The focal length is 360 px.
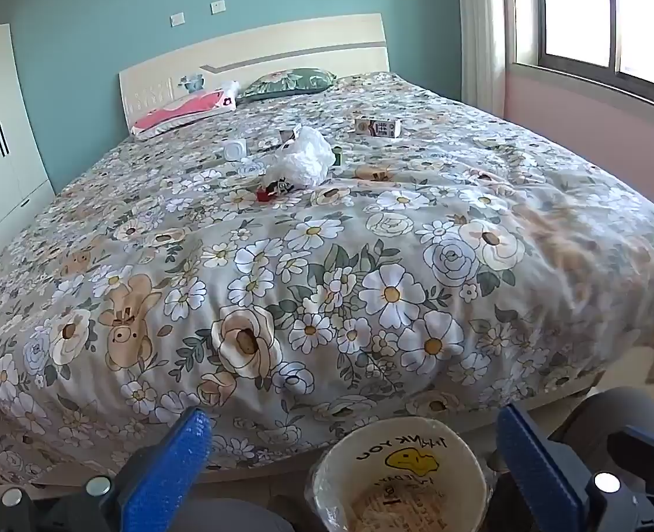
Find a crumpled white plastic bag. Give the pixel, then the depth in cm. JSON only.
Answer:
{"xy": [303, 156], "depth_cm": 61.4}

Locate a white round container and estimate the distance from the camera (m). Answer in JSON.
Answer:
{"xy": [236, 151], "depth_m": 0.887}

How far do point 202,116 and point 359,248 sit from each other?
1736 mm

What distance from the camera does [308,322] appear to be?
40.6 cm

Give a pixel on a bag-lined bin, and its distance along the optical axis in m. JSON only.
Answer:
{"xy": [347, 466], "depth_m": 0.535}

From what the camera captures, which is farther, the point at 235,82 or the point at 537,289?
the point at 235,82

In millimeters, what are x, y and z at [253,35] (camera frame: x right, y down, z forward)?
(-499, -1497, 1935)

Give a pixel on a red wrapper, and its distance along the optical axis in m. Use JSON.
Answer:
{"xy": [271, 192], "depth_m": 0.639}

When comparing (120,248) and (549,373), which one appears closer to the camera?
(549,373)

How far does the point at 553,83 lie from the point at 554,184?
1324 millimetres

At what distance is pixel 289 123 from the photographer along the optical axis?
1.246m

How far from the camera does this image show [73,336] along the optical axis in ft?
1.334

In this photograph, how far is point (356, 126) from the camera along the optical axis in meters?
0.950

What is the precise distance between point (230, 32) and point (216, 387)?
7.688 ft

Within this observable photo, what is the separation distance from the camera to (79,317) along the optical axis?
43.0 centimetres

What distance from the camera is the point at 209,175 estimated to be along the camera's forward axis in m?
0.835

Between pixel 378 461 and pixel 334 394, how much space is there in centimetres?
26.8

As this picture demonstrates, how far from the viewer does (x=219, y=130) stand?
1411 millimetres

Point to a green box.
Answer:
[339, 156]

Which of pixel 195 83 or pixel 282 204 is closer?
pixel 282 204

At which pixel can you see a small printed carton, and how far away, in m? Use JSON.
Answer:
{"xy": [379, 127], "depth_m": 0.919}

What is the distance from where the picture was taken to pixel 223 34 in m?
1.933

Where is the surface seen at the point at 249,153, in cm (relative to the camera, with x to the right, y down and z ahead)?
(-22.1, -32.1, 96.8)
